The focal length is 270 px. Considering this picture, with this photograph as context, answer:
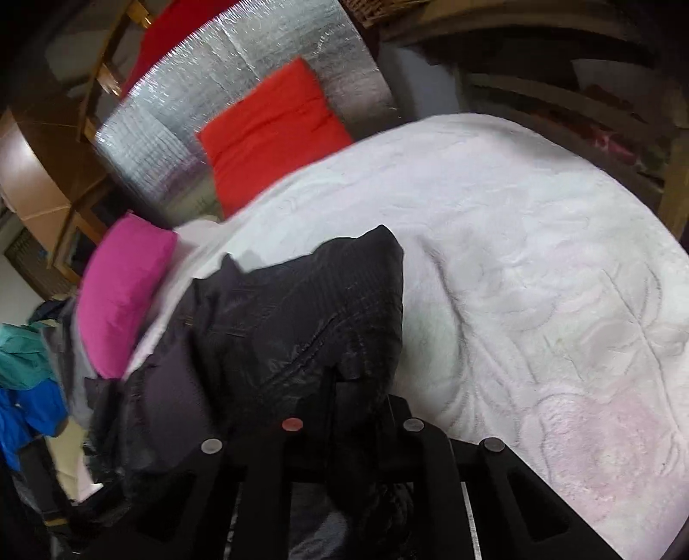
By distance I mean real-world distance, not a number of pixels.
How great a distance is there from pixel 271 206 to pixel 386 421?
0.487m

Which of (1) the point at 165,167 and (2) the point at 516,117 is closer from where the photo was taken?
(2) the point at 516,117

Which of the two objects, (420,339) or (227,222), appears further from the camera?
(227,222)

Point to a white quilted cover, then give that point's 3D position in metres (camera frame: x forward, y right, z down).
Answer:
[538,259], at (0.170, 0.151, -0.035)

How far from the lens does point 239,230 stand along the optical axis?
1.588 ft

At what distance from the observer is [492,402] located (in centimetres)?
13.4

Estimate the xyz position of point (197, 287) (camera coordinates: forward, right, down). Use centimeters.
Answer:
(37.0, -24.0, -2.4)

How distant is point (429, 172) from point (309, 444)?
1.117 ft

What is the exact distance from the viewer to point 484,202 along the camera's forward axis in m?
0.233

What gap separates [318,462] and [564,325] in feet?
0.560

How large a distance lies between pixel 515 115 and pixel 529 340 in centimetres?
78.3

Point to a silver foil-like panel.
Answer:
(241, 86)

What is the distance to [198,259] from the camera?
490mm

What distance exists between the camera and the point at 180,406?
15.0 centimetres

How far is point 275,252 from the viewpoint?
13.85 inches

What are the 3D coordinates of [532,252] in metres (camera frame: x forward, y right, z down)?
(0.176, 0.150, -0.041)

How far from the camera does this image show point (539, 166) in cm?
22.7

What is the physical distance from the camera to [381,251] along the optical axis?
0.478 ft

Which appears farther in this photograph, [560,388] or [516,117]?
[516,117]
